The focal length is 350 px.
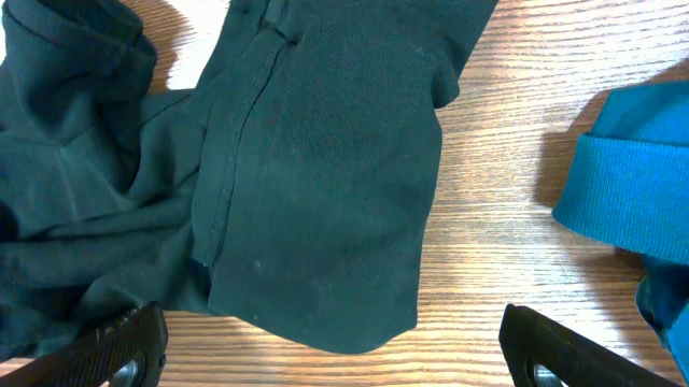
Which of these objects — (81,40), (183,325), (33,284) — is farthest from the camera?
(183,325)

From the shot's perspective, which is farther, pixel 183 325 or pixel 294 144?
pixel 183 325

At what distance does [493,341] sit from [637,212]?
0.112 meters

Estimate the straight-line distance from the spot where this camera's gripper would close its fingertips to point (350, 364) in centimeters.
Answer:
17.5

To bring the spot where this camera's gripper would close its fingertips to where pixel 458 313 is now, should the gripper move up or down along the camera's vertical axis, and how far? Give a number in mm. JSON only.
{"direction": "down", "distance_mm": 41}

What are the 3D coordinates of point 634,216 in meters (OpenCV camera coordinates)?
(0.136, 0.011, 0.160)

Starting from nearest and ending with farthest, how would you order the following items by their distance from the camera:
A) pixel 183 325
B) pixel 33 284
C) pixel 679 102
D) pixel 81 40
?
pixel 679 102 → pixel 81 40 → pixel 33 284 → pixel 183 325

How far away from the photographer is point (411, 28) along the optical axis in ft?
0.472

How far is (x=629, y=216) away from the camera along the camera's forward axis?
16.0 centimetres

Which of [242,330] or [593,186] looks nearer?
[593,186]

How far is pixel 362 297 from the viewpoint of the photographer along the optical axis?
18.8 centimetres

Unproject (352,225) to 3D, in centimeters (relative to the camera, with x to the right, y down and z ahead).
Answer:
(0.6, 1.7, 17.9)

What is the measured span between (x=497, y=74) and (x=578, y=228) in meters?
0.087

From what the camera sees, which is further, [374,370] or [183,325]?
[183,325]

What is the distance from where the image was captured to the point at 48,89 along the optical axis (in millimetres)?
176

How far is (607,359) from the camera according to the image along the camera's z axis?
6.3 cm

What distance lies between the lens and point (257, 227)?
199 mm

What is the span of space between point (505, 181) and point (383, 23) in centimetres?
11.0

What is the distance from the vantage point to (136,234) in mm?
225

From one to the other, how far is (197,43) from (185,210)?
0.101 m

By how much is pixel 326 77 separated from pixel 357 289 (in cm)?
11.0

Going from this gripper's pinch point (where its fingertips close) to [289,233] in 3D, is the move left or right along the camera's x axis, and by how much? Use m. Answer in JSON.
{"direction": "left", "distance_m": 0.029}

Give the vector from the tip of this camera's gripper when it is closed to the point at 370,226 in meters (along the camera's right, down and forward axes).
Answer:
(0.015, -0.018, 0.082)

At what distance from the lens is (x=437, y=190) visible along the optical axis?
0.663ft

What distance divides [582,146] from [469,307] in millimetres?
113

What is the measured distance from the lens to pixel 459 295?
0.216 metres

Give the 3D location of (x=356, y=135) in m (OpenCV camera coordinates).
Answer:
(0.007, -0.025, 0.156)
